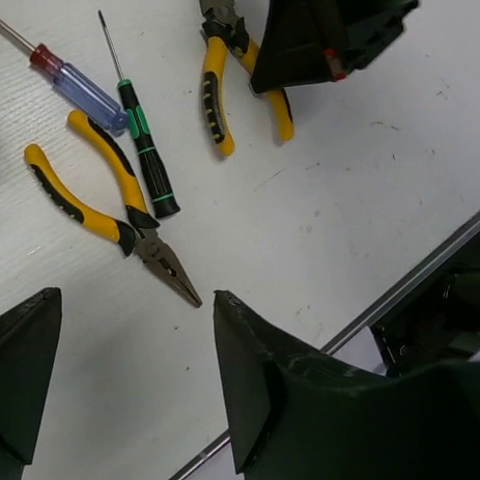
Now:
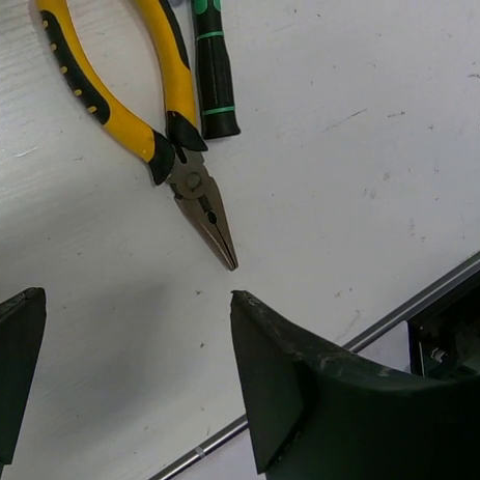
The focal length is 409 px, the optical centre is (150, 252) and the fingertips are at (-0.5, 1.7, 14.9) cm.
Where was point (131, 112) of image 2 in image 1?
[99, 212]
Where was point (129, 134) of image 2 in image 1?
[99, 227]
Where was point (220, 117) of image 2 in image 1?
[164, 202]
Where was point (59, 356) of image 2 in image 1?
[75, 390]
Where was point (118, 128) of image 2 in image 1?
[92, 224]
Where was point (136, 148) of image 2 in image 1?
[107, 235]
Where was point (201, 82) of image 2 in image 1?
[146, 181]
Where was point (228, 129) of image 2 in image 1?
[171, 209]
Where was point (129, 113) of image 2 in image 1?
[97, 213]
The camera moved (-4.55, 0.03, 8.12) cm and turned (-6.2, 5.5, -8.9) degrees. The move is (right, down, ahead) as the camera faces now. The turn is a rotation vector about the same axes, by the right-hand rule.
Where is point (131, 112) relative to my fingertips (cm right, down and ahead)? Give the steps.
Match in image 1: (99, 212)
Lens distortion: small
Corrected for the turn = (99, 212) rotated by (6.2, -5.5, 8.9) degrees = (68, 155)
Disparity in x = 68 - 131 = -63 px
Pixels from centre = 68 - 150 = -82 px
Depth = (focal length × move right - pixels from centre × move ahead) / disparity = (409 × (-4.55) - (-82) × 8.12) / (-63) = (-1860.95 - (-665.84)) / (-63) = -1195.11 / (-63) = 19.0 cm
Right of the camera = (x - centre x) × depth / focal length = (131 - 150) × 19.0 / 409 = -0.9 cm
Down from the camera = (y - centre y) × depth / focal length = (112 - 252) × 19.0 / 409 = -6.5 cm
From the fingertips = (right, down, depth) - fingertips = (-0.9, -6.5, 19.0) - (-0.5, 1.7, 14.9) = (-0.4, -8.2, 4.1) cm
Between the fingers? no
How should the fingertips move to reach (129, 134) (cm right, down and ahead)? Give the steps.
Match in image 1: (99, 227)
Lens distortion: small
Corrected for the turn = (99, 227) rotated by (6.2, -5.5, 8.9) degrees = (66, 170)
Disparity in x = 66 - 129 = -63 px
Pixels from centre = 66 - 150 = -84 px
Depth = (focal length × move right - pixels from centre × move ahead) / disparity = (409 × (-4.55) - (-84) × 8.12) / (-63) = (-1860.95 - (-682.08)) / (-63) = -1178.87 / (-63) = 18.7 cm
Right of the camera = (x - centre x) × depth / focal length = (129 - 150) × 18.7 / 409 = -1.0 cm
Down from the camera = (y - centre y) × depth / focal length = (134 - 252) × 18.7 / 409 = -5.4 cm
From the fingertips = (right, down, depth) - fingertips = (-1.0, -5.4, 18.7) - (-0.5, 1.7, 14.9) = (-0.5, -7.1, 3.8) cm
Between the fingers? no
